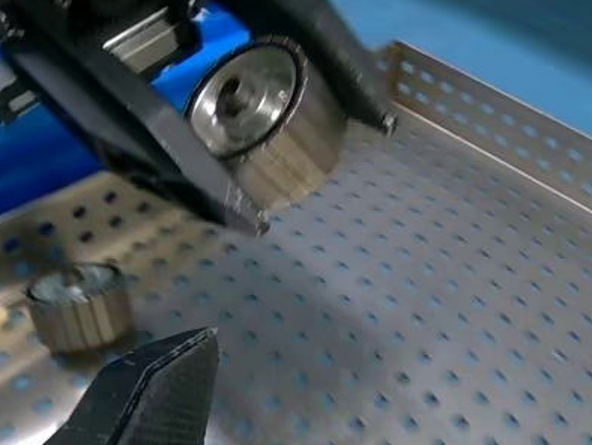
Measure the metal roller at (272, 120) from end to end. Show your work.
True size ~ 3.6 cm
Opposite edges: (223, 61), (323, 181)
Size in pixels = sqrt((323 - 223)**2 + (181 - 61)**2) = 156 px
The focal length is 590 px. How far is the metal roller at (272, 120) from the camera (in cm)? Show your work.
Distance from the camera = focal length * true size / size in pixels = 590 * 3.6 / 156 = 13.6 cm
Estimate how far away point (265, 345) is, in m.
0.252
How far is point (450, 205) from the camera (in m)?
0.330
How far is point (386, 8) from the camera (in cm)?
48.1
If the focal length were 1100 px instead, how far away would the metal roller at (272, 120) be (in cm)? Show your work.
Distance from the camera = focal length * true size / size in pixels = 1100 * 3.6 / 156 = 25.4 cm
